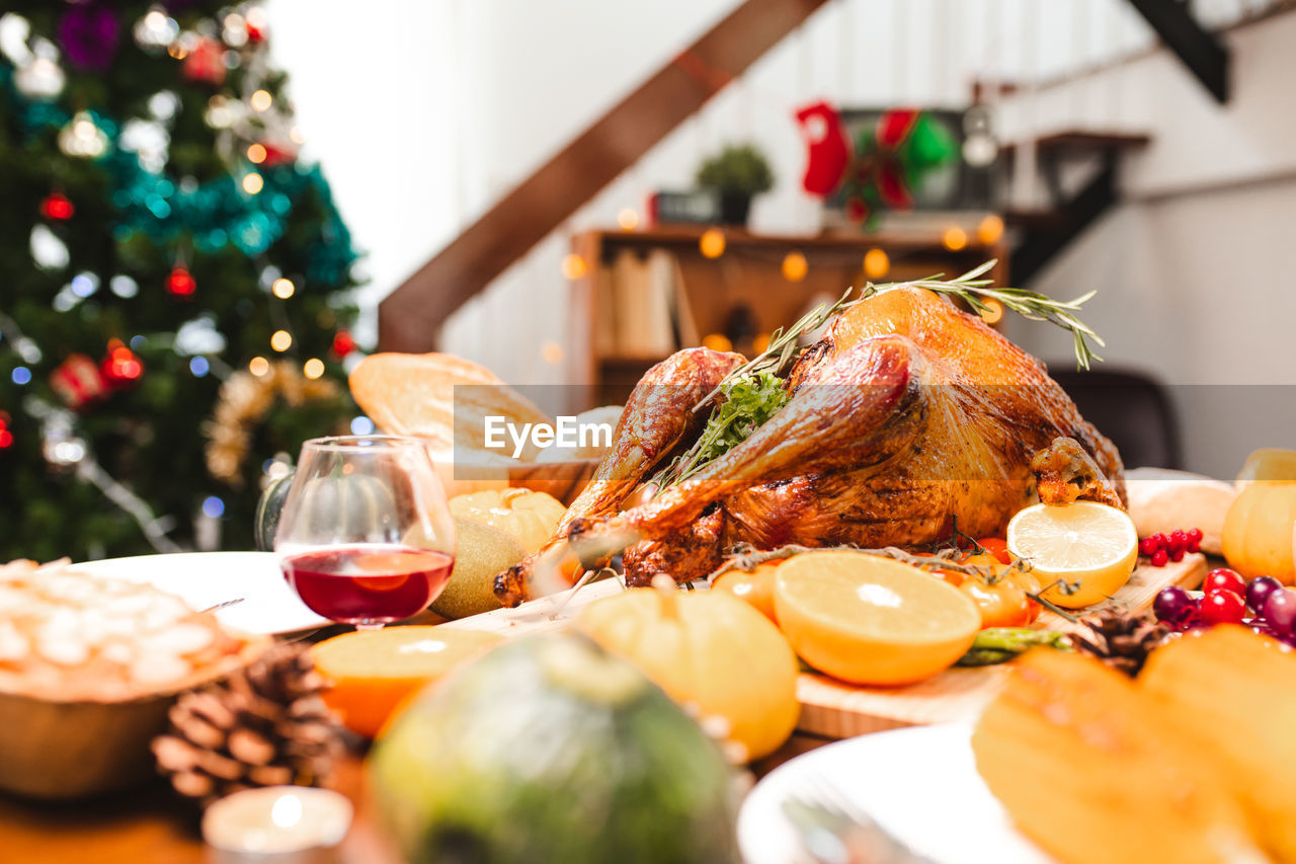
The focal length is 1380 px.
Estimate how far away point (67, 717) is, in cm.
46.7
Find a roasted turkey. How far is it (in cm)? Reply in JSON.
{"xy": [842, 448], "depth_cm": 70.6}
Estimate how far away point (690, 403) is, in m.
0.778
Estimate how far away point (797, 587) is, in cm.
59.4
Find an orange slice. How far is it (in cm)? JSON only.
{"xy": [873, 617], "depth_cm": 57.8}
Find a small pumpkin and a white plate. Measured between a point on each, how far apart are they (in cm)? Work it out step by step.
Small pumpkin: at (707, 656), depth ~ 51.7 cm
White plate: at (219, 586), depth ~ 70.6 cm
Gap in the image plane ~ 24.1 cm
Depth gap = 70.6 - 51.7 = 18.9 cm
Straight-line distance = sqrt(gap in the image plane**2 + depth gap**2) = sqrt(24.1**2 + 18.9**2) = 30.6 cm
